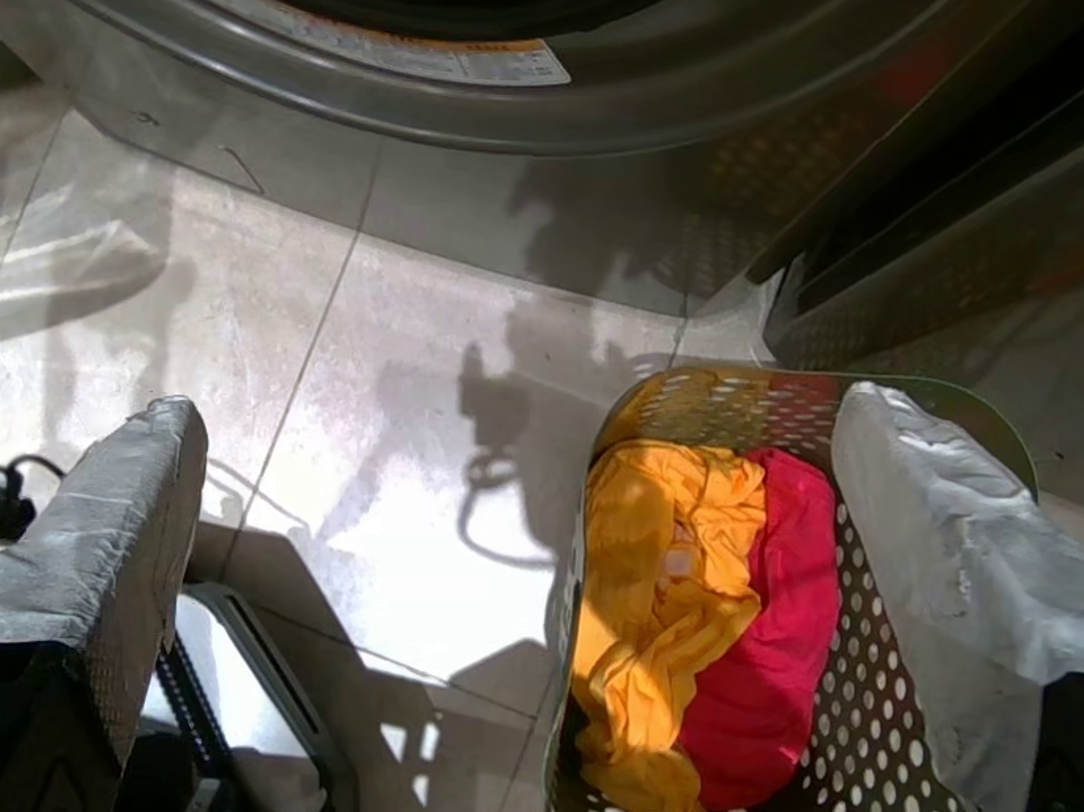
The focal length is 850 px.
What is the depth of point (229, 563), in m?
0.830
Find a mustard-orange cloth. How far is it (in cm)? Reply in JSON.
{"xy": [657, 603], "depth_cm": 72.4}
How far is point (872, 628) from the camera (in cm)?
66.5
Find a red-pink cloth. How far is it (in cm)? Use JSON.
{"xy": [772, 657], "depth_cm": 69.6}
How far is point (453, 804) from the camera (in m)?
0.806
